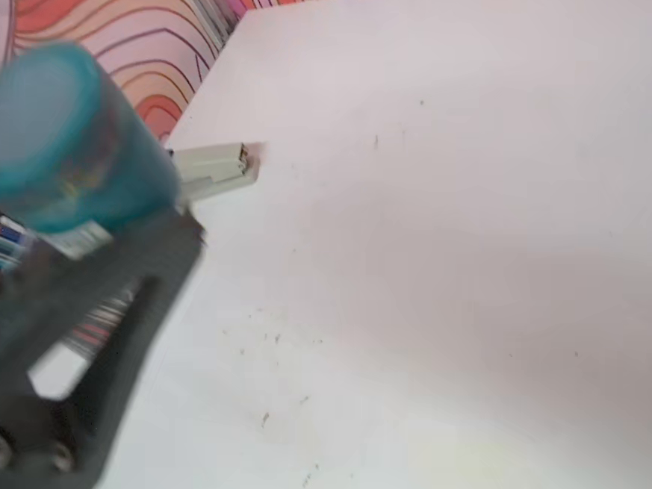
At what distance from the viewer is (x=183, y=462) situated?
388 millimetres

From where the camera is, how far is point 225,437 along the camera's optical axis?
38.5cm

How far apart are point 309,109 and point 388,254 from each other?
21.1cm

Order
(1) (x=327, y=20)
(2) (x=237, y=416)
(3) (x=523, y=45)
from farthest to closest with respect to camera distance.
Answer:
(1) (x=327, y=20), (3) (x=523, y=45), (2) (x=237, y=416)

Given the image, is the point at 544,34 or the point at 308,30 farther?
the point at 308,30

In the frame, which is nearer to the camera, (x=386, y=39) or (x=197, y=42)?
(x=386, y=39)

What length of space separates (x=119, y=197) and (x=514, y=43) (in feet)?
1.502

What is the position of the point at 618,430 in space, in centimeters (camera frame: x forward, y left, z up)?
(29.3, -15.6, -9.6)

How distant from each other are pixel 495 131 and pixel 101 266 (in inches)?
15.39

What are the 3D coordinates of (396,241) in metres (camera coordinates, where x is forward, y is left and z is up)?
(0.418, -0.053, 0.001)

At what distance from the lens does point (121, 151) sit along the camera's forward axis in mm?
93

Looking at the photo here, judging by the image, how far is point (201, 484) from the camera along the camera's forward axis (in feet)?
1.223

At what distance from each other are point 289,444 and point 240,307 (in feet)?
0.432

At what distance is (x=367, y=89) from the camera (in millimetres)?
528

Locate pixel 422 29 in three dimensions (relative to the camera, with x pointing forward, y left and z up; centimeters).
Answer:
(54.0, -9.3, 20.3)

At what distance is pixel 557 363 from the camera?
32.2cm

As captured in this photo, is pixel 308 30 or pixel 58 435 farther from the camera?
pixel 308 30

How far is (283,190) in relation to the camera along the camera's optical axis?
50.5 centimetres

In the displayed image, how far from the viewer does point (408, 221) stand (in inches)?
16.65

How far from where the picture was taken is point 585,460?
0.954 ft

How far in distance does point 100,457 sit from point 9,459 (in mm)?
27

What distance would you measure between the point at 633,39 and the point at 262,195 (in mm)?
328

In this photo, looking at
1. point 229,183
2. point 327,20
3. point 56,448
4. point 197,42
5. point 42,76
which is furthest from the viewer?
point 197,42
